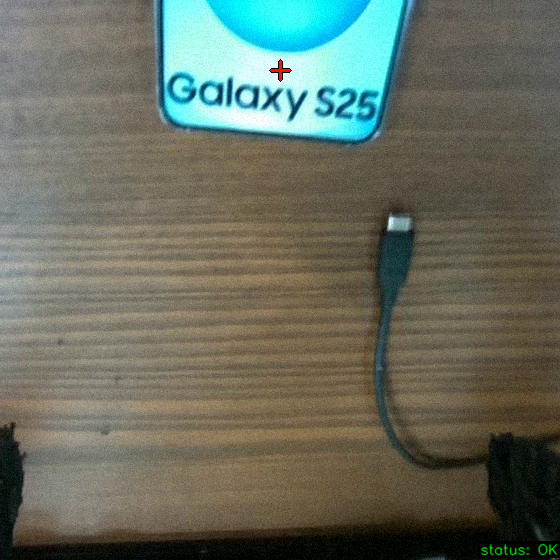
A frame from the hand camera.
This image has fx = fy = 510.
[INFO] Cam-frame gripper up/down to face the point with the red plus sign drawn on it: Up
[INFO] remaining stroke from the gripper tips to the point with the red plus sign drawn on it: 8.8 centimetres
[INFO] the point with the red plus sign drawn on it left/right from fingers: Right: 0.5 centimetres
